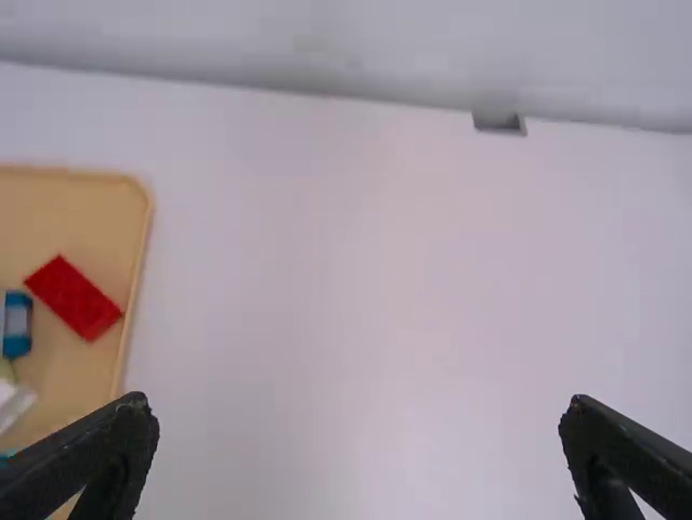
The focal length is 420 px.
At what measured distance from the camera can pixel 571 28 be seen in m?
0.43

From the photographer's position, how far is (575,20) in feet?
1.37

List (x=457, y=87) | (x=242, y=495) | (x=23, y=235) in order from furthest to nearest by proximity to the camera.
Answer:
(x=457, y=87)
(x=23, y=235)
(x=242, y=495)

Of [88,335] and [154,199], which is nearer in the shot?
[88,335]

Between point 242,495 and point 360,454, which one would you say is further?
point 360,454

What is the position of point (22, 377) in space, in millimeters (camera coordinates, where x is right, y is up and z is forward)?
(-229, -83, 300)

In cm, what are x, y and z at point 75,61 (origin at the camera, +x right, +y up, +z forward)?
(-28.3, 20.7, 44.5)

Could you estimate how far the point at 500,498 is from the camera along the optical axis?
31.9cm

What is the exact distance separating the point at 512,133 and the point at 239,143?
0.31m

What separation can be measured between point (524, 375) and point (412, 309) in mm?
114

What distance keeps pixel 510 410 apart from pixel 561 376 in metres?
0.06

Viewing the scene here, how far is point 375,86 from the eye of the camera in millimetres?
487

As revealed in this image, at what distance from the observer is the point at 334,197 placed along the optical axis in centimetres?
41.2

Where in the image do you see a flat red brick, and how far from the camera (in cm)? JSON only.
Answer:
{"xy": [74, 298], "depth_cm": 31.0}

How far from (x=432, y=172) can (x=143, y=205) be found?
11.09 inches

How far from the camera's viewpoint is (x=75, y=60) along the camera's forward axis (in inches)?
17.49

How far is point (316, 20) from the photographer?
0.41 metres

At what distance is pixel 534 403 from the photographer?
13.98 inches
